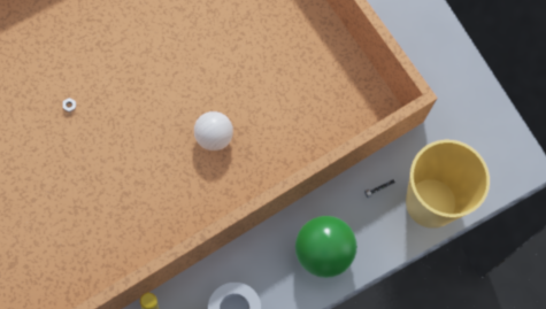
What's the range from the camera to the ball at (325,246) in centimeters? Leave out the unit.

107.5

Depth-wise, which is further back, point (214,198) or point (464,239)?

point (464,239)

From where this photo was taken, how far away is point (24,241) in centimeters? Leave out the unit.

112.1

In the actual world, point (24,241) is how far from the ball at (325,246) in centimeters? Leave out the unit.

32.1

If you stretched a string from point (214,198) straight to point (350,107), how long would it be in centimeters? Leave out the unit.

19.0

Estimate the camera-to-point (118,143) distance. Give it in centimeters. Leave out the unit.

116.3

